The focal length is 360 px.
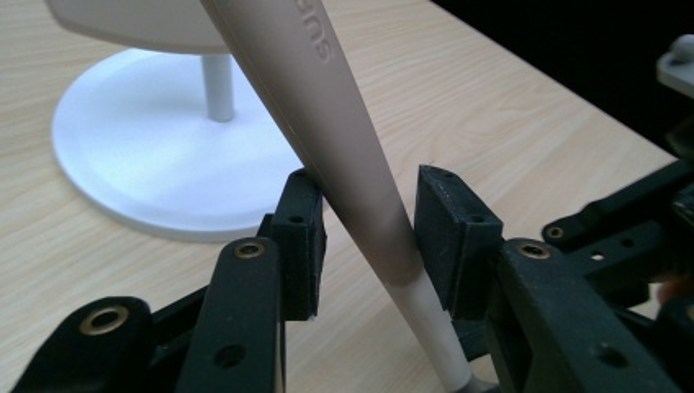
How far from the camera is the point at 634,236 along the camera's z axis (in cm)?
11.9

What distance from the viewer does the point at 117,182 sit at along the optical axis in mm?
213

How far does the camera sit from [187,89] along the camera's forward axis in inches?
10.82

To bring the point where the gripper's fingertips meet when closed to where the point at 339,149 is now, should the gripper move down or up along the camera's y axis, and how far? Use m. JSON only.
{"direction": "up", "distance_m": 0.018}

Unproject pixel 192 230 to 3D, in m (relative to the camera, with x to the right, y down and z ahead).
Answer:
(-0.088, 0.020, 0.205)

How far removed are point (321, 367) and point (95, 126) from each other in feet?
0.69

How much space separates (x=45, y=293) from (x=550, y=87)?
534mm

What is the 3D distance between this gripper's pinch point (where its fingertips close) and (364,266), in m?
0.12

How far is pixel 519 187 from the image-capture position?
1.026 ft

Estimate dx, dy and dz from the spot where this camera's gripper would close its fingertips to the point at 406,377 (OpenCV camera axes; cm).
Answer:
(2.3, 9.1, 7.8)

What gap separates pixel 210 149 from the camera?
0.24m

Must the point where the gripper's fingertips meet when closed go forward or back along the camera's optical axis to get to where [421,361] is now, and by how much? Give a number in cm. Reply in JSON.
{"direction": "forward", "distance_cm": 8.6}

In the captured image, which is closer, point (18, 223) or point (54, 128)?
point (18, 223)

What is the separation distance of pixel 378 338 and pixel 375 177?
139mm

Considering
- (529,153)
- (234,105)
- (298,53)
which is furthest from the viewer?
(529,153)

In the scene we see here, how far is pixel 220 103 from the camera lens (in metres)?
0.25

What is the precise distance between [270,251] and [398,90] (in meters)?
0.33

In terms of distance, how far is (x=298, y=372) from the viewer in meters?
0.18

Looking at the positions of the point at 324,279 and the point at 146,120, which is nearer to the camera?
the point at 324,279

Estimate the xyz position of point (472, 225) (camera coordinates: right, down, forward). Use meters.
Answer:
(0.028, 0.006, 0.077)

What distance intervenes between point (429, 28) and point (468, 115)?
0.18 metres

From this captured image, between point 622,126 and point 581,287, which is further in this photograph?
point 622,126

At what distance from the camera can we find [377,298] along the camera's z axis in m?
0.21

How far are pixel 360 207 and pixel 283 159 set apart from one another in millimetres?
169

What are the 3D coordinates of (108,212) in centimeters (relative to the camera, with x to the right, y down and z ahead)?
(-13.7, 0.9, 20.4)

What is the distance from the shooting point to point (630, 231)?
121 millimetres

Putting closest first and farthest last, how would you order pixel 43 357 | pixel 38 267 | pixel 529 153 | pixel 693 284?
pixel 43 357 → pixel 693 284 → pixel 38 267 → pixel 529 153
